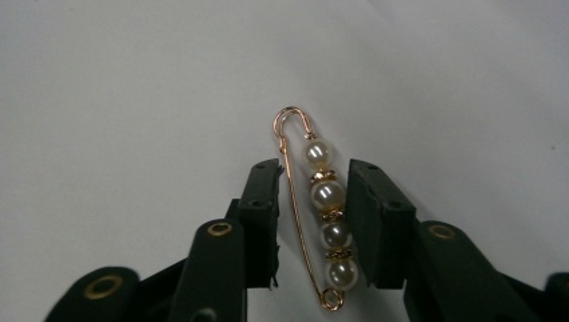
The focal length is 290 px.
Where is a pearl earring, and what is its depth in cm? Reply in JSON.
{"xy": [326, 191], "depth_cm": 9.3}
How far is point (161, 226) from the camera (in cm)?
11.4
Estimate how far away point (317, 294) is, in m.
0.101
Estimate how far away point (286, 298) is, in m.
0.102
